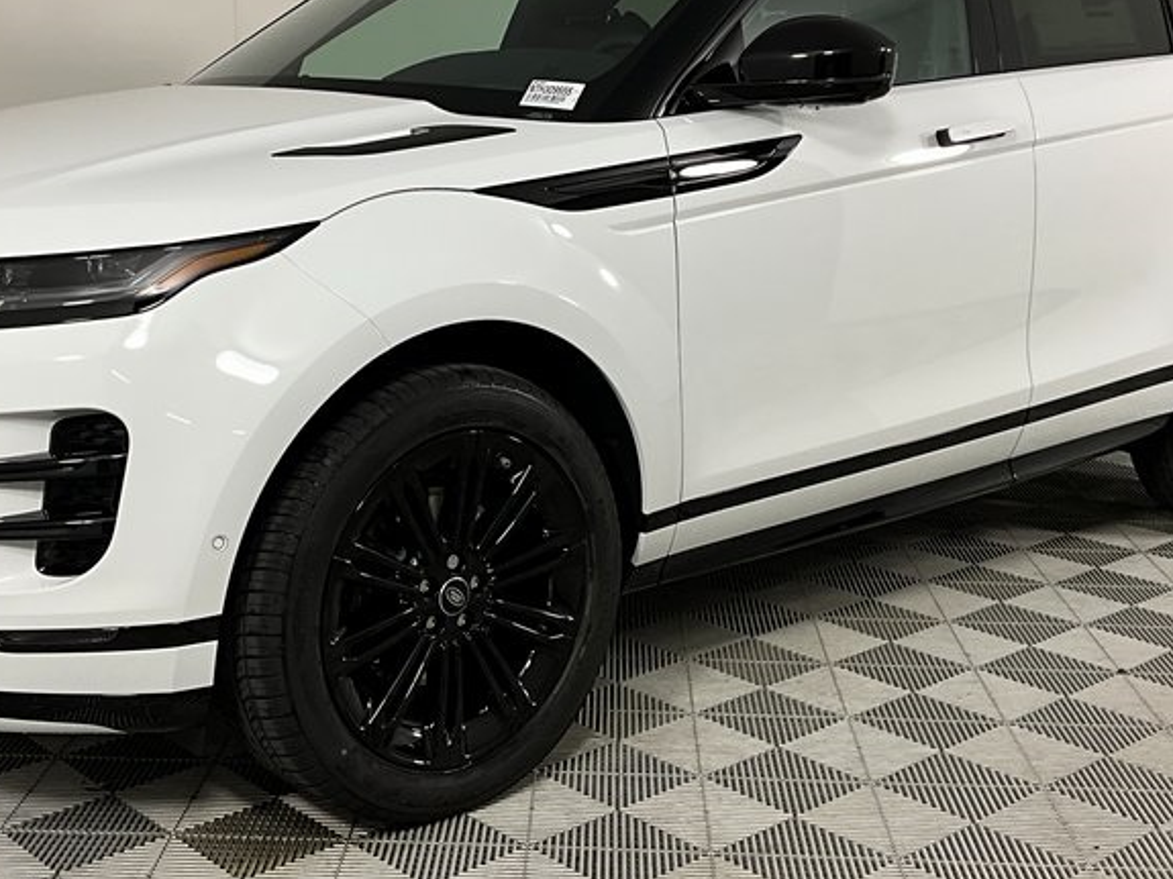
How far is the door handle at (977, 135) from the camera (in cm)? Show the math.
Edges: (934, 137), (1010, 133)
Actual span ~ 15.3 cm
Span in the image = sqrt((1010 - 934)**2 + (137 - 133)**2) = 76 px
Focal length ~ 1750 px
Distance from the camera = focal length * actual span / span in the image = 1750 * 15.3 / 76 = 352.3 cm
